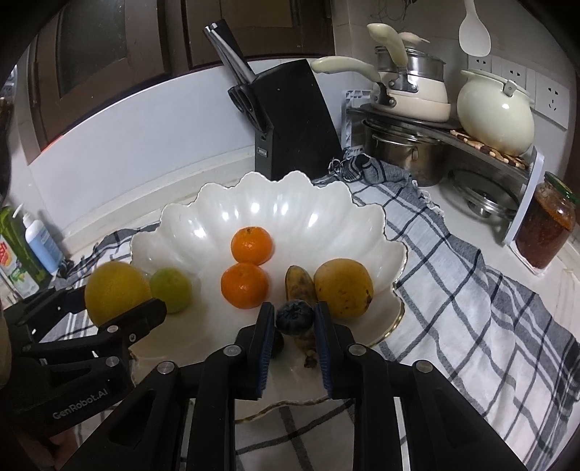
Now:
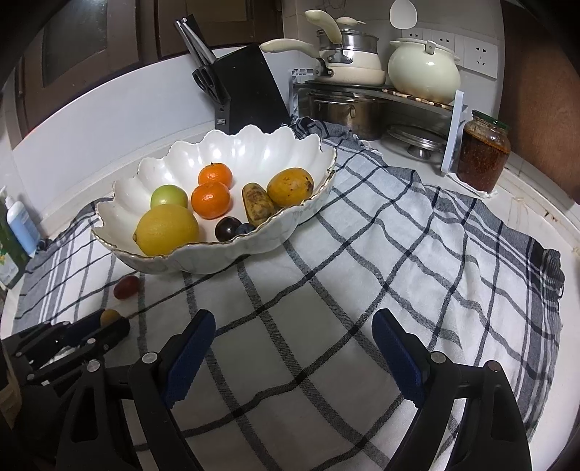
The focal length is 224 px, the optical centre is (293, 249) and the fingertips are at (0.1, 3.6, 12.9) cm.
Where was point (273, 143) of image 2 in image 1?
[324, 205]
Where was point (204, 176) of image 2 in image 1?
[239, 244]
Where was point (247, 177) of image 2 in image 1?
[290, 243]
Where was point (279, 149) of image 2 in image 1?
[331, 214]
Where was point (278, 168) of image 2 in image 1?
[327, 240]
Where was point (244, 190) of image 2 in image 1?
[289, 281]
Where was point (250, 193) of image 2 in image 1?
[297, 291]
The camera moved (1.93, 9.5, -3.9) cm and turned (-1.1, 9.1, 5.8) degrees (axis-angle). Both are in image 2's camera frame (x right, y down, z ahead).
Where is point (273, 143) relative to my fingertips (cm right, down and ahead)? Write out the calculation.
Same point in image 1: (324, 205)
Lens distortion: too large to triangulate
Depth ≈ 30.9 cm
Right of the camera ≈ -2.9 cm
Down from the camera ≈ -15.8 cm
Offset = (right, down, depth) − fingertips = (-2.9, -15.8, 30.9) − (0.1, 3.6, 12.9) = (-3.0, -19.4, 18.0) cm
Would the fingertips close on that exact spot? no
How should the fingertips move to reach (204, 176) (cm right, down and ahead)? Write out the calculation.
Same point in image 1: (239, 244)
Lens distortion: too large to triangulate
Depth ≈ 26.7 cm
Right of the camera ≈ -11.6 cm
Down from the camera ≈ -9.6 cm
Offset = (right, down, depth) − fingertips = (-11.6, -9.6, 26.7) − (0.1, 3.6, 12.9) = (-11.7, -13.2, 13.8) cm
Would the fingertips close on that exact spot? no
